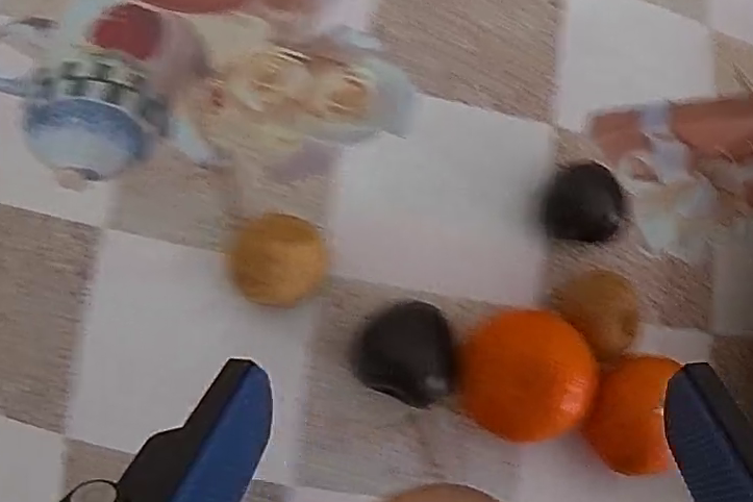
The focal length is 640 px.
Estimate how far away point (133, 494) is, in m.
0.070
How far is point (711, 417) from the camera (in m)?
0.092
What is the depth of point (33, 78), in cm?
16.9
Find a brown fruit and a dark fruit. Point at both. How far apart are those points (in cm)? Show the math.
Brown fruit: at (598, 314), depth ≈ 17.5 cm
Dark fruit: at (407, 353), depth ≈ 16.1 cm
Gap in the image plane ≈ 5.3 cm
Depth gap = 17.5 - 16.1 = 1.4 cm
Distance = sqrt(gap in the image plane^2 + depth gap^2) = sqrt(5.3^2 + 1.4^2) = 5.5 cm
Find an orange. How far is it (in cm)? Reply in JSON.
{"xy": [530, 376], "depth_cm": 15.8}
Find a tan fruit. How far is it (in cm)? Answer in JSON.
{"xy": [277, 259], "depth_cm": 15.7}
